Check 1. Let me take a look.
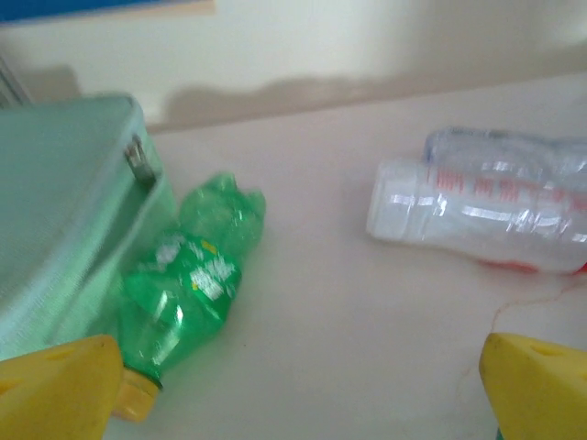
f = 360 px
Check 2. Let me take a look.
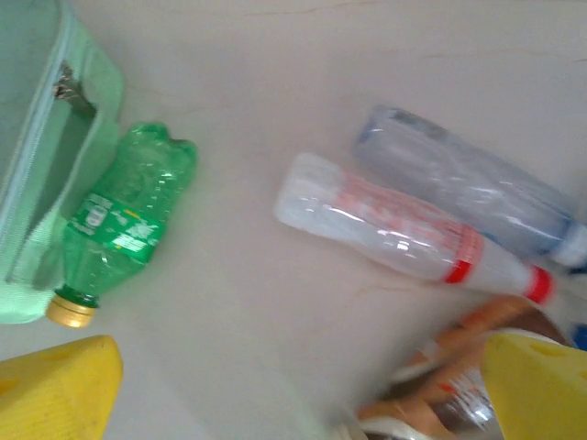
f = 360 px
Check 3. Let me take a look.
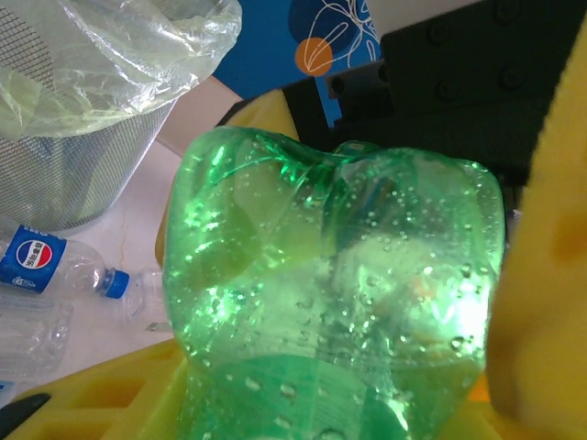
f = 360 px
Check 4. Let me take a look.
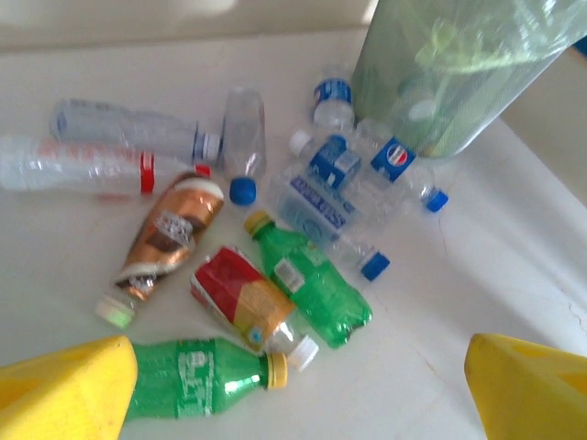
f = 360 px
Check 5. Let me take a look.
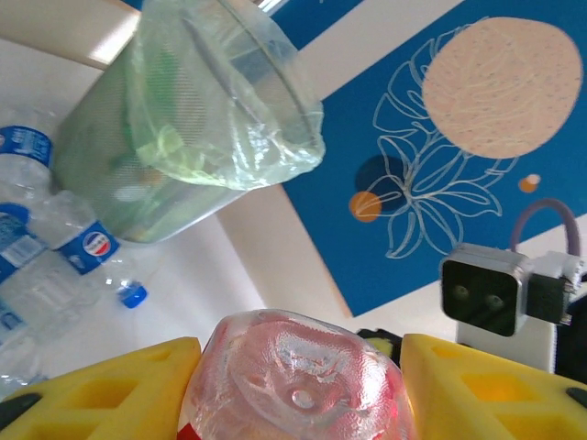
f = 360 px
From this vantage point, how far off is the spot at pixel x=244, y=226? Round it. The camera sees the spot at pixel x=244, y=226 at a depth of 81cm.
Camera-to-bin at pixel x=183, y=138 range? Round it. The z-distance from the camera to the bin at pixel x=183, y=138 is 36cm.
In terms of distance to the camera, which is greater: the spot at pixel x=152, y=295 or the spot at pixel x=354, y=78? In terms of distance to the camera, between the spot at pixel x=152, y=295 and the spot at pixel x=354, y=78 the larger belongs to the spot at pixel x=354, y=78.
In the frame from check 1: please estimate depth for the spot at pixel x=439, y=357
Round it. The depth of the spot at pixel x=439, y=357 is 20cm.
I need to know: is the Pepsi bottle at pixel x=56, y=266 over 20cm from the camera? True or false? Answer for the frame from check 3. true
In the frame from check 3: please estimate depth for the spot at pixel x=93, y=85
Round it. The spot at pixel x=93, y=85 sits 26cm from the camera.
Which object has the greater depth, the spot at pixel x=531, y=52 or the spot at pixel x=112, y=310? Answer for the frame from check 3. Of the two, the spot at pixel x=531, y=52 and the spot at pixel x=112, y=310, the farther is the spot at pixel x=112, y=310.
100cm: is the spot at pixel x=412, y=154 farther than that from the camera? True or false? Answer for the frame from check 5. false
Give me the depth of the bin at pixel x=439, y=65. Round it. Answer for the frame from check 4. In camera coordinates, the bin at pixel x=439, y=65 has a depth of 40cm.
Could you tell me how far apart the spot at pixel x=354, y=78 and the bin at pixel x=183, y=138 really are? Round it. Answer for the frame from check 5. The distance separating the spot at pixel x=354, y=78 and the bin at pixel x=183, y=138 is roughly 44cm.
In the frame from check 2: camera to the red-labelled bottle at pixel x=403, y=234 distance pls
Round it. Along the camera's viewing axis, the red-labelled bottle at pixel x=403, y=234 is 24cm out.
